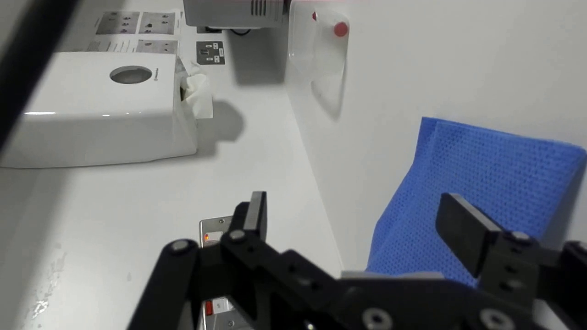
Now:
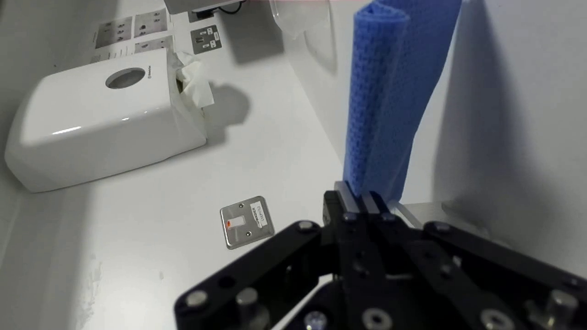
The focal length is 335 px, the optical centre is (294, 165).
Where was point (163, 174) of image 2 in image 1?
[146, 175]
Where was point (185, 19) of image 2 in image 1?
[193, 29]
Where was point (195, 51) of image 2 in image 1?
[198, 62]
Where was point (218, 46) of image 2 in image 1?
[221, 62]
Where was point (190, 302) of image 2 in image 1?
on the gripper
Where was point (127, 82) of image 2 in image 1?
[130, 78]
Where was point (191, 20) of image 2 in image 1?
[198, 31]
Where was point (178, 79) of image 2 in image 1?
[181, 86]
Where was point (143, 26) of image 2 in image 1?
[149, 25]
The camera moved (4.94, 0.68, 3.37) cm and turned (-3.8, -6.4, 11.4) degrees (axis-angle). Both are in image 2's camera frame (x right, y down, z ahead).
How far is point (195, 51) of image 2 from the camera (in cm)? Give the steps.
Match in image 1: (198, 62)
Lens distortion: small
Without the rotation = (198, 62) rotated by (3.8, 6.4, -11.4) degrees = (215, 58)
Shift in x = 215 − 195 = 20 px
Pixels from centre = 215 − 294 = -79 px
Depth = (focal length × move right − pixels from centre × move ahead) ÷ shift = (335 × 4.94 − (-79) × 3.37) ÷ 20 = (1654.9 − (-266.23)) ÷ 20 = 1921.13 ÷ 20 = 96.1 cm
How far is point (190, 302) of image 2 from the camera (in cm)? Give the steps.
Match in image 1: it moves with the camera, so can't triangulate
Depth ≈ 8.4 cm
